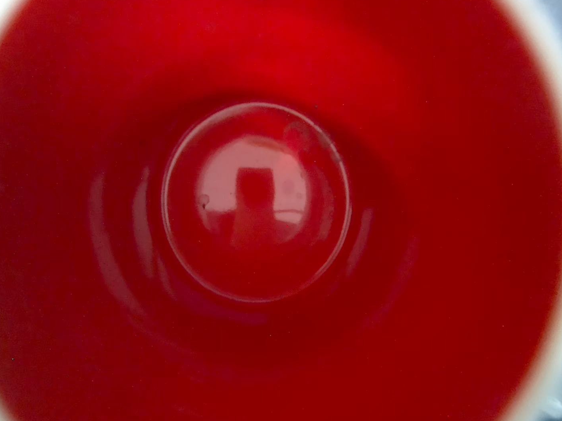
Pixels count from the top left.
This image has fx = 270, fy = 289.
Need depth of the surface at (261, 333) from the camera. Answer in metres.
Approximately 0.088 m.

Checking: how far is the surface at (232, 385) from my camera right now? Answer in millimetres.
I'd say 69 mm.

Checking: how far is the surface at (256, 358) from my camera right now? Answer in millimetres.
I'd estimate 87 mm.

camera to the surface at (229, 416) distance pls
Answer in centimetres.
I'd say 6.3 cm.

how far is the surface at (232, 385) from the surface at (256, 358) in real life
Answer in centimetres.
I'd say 1.8 cm.

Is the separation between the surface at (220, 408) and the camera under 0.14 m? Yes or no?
yes

